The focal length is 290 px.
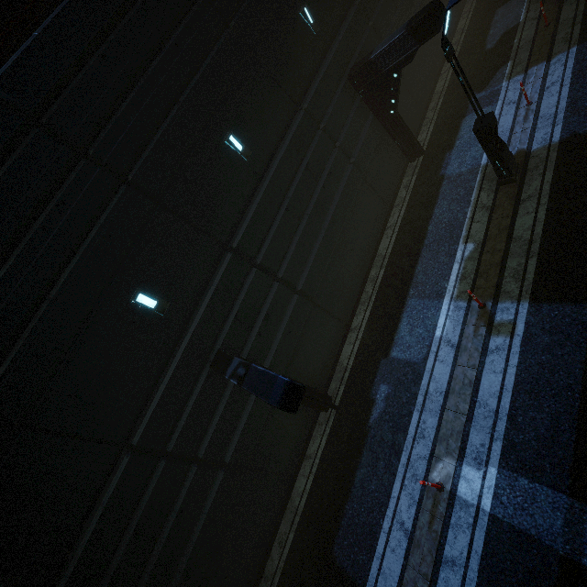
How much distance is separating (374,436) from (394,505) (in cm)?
180

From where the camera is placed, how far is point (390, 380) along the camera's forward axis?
964cm

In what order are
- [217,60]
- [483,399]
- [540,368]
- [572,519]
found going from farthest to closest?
[217,60]
[483,399]
[540,368]
[572,519]

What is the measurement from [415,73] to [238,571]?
2228 cm

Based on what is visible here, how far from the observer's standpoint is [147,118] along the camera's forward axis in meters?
7.57

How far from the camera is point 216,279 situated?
344 inches

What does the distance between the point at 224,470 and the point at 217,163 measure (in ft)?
30.6

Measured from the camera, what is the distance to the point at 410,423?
336 inches

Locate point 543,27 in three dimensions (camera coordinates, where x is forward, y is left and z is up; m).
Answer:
(11.94, -10.17, 10.80)

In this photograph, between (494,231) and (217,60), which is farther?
(494,231)

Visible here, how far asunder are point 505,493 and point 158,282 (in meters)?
9.60

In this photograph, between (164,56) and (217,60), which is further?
(217,60)

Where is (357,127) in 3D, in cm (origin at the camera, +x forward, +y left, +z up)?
(1212, -263, 687)

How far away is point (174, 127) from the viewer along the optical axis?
7.97 m

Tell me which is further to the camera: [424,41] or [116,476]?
[424,41]

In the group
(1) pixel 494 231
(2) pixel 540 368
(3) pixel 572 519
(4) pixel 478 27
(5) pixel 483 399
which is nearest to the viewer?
(3) pixel 572 519

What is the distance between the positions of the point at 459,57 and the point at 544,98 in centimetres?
748

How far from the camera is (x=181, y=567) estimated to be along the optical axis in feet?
26.9

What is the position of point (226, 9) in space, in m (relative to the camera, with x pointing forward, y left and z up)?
(8.79, 2.02, 8.50)

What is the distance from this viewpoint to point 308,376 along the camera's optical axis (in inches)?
433

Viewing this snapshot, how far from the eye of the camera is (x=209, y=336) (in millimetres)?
8570

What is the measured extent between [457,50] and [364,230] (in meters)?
12.3

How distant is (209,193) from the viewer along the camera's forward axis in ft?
28.7
